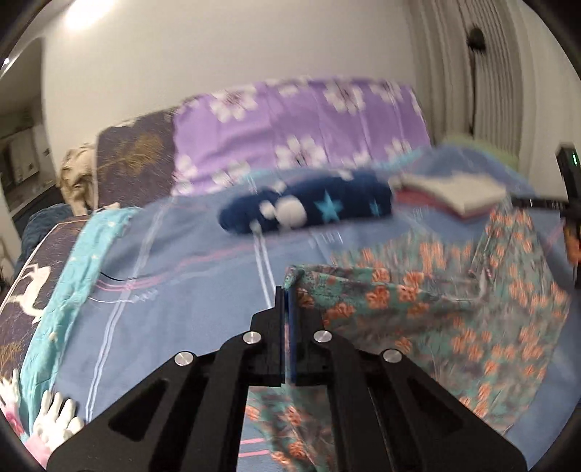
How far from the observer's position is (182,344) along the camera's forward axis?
0.24m

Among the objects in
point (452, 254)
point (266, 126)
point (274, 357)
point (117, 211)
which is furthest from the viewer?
point (266, 126)

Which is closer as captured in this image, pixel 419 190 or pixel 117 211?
pixel 419 190

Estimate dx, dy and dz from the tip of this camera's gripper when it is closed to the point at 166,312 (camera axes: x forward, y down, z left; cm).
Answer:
(17.1, 8.7, 19.0)

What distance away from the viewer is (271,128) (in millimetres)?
972

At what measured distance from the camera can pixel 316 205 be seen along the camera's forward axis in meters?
0.42

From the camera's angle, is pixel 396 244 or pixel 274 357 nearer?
pixel 274 357

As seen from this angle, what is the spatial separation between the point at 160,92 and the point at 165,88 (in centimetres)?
3.4

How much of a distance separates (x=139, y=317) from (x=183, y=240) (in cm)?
23.5

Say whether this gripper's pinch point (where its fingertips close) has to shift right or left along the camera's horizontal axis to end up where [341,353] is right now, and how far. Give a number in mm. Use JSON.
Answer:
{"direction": "right", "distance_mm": 19}

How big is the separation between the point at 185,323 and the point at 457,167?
101.7 cm

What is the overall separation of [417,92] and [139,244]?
1.80 m

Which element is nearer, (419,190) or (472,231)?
(472,231)

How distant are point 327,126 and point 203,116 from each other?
2.048ft

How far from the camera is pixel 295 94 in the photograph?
3.207 ft

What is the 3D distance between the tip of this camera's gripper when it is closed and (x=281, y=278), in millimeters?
196

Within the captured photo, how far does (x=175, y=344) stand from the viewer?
24.5 centimetres

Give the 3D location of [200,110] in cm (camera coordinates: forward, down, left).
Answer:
(93.8, -63.5, 43.4)

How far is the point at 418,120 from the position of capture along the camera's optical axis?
107.3cm

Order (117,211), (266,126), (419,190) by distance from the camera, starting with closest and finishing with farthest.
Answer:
1. (419,190)
2. (117,211)
3. (266,126)

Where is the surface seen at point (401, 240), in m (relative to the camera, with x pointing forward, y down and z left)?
(0.351, 0.008, -0.199)

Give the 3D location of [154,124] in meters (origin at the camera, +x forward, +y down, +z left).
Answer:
(0.898, -0.574, 0.684)

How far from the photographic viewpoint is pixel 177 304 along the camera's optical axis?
0.31m

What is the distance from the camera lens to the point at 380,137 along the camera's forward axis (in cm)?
105.4

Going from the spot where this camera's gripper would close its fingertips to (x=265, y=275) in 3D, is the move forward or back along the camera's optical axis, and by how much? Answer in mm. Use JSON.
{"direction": "forward", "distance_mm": 204}

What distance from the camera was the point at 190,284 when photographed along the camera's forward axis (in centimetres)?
34.3

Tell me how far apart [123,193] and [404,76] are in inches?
73.75
